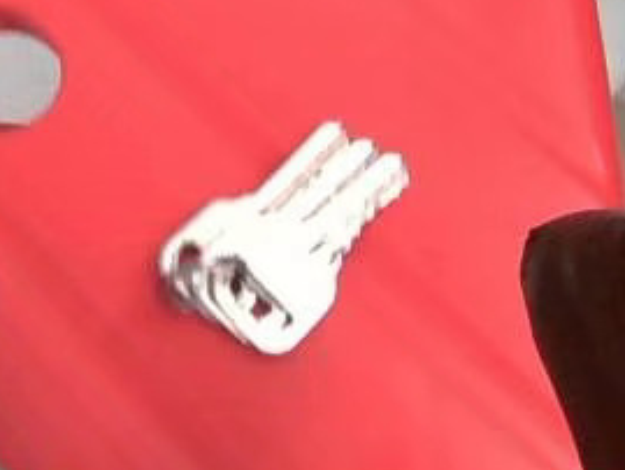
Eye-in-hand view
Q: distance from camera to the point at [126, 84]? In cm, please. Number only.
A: 18.7
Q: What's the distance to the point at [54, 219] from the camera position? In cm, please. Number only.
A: 17.2
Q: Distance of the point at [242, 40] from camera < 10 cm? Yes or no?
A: no
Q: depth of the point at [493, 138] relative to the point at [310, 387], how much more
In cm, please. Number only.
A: 2.5
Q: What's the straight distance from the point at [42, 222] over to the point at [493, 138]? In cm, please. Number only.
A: 8.9
